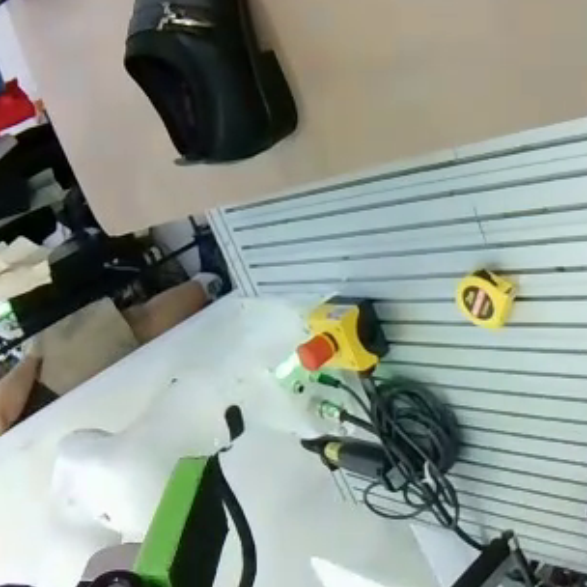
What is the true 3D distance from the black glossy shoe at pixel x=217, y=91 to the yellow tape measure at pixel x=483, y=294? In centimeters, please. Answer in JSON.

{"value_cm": 33.6}

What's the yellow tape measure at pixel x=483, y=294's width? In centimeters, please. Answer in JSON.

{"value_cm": 5.7}

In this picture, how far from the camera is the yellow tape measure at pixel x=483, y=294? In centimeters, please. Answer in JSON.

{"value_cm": 70.6}

